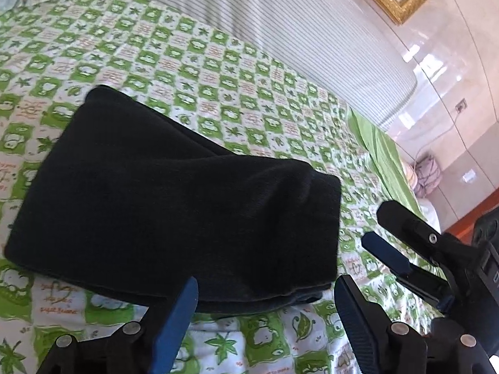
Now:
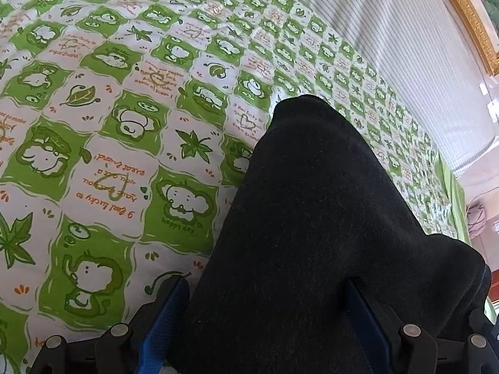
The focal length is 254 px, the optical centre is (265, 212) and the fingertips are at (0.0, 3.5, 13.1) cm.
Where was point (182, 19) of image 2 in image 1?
[54, 60]
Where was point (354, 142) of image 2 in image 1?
[121, 106]
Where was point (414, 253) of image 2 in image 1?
[169, 171]
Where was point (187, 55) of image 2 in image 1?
[53, 87]
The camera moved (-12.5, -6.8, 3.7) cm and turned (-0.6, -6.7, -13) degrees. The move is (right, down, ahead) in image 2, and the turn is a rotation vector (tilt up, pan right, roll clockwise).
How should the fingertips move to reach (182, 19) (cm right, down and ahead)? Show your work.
Match in image 1: (54, 60)
Lens distortion: too large to triangulate
Depth ≈ 19.9 cm
Right of the camera ≈ -8.8 cm
Down from the camera ≈ -20.5 cm
Offset = (right, down, depth) - fingertips = (-8.8, -20.5, 19.9) - (0.0, 3.5, 13.1) = (-8.8, -24.0, 6.8) cm
If I closed now, would that point be between the fingertips? no
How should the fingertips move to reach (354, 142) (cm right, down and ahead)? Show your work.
Match in image 1: (121, 106)
Lens distortion: too large to triangulate
Depth ≈ 13.2 cm
Right of the camera ≈ 5.0 cm
Down from the camera ≈ -3.9 cm
Offset = (right, down, depth) - fingertips = (5.0, -3.9, 13.2) - (0.0, 3.5, 13.1) = (5.0, -7.4, 0.1) cm
If I closed now, would that point be between the fingertips? no
